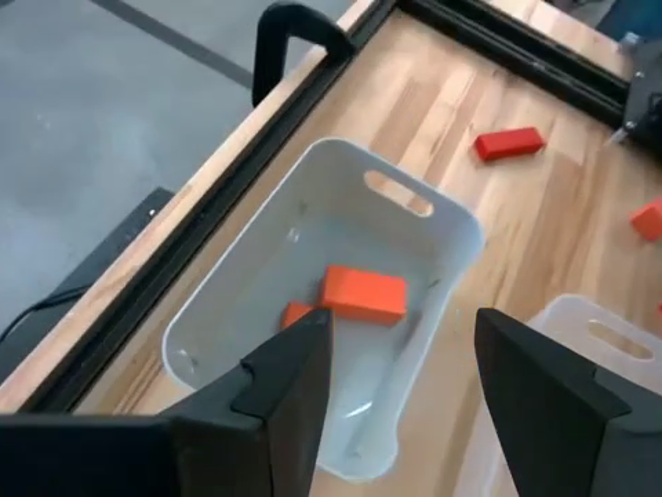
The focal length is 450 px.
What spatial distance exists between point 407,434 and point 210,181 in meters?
0.247

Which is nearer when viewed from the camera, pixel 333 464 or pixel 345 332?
pixel 333 464

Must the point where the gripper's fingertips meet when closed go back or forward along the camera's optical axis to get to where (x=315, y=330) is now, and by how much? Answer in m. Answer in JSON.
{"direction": "back", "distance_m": 0.018}

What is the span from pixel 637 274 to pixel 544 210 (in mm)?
115

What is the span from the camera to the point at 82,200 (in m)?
1.278

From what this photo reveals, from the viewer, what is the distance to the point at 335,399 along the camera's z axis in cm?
31.7

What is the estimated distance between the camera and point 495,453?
321 mm

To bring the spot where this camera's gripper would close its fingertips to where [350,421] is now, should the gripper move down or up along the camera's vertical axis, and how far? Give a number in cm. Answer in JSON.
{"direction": "down", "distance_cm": 10.2}

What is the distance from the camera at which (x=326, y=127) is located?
432 millimetres

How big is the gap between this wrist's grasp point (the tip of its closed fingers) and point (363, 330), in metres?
0.240

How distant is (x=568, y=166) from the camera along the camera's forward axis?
0.477 metres

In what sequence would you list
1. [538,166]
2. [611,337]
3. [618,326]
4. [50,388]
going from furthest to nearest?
[538,166] → [611,337] → [618,326] → [50,388]

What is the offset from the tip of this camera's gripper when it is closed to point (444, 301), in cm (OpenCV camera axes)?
(5.9, 1.7, 19.8)

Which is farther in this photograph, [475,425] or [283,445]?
[475,425]

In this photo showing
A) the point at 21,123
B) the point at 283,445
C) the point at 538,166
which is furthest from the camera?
the point at 21,123

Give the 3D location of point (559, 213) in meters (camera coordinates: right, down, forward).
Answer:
(0.236, -0.036, 0.441)

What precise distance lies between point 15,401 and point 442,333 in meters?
0.287

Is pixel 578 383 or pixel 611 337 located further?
pixel 611 337

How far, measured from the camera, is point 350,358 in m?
0.332

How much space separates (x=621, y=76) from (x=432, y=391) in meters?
0.510

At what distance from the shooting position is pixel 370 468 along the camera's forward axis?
24.9 cm

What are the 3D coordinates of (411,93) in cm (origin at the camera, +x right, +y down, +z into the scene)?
(8.8, -16.8, 47.8)

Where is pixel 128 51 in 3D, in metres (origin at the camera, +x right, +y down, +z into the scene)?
(-0.667, -0.653, 1.546)

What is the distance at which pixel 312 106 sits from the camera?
1.447 feet

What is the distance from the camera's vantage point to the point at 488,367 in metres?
0.095

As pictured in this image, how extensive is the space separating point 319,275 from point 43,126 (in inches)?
52.92

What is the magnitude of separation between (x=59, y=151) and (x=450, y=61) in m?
1.222
